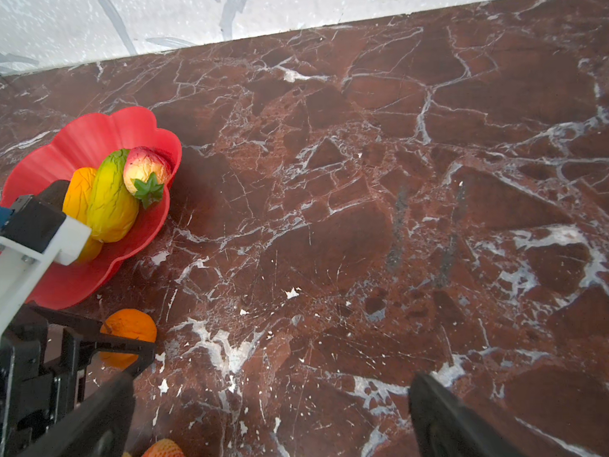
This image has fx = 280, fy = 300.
Query: how far between the point at (x=124, y=47) and the point at (x=81, y=87)
A) 53 mm
B) 24 mm
C) 115 mm
D) 249 mm
Result: C
Query: Which sits in front relative to the camera, the point at (x=81, y=87) or the point at (x=198, y=156)?
A) the point at (x=198, y=156)
B) the point at (x=81, y=87)
Result: A
Query: What's nearer the camera in this picture, the point at (x=92, y=437) or the point at (x=124, y=47)?
A) the point at (x=124, y=47)
B) the point at (x=92, y=437)
Result: B
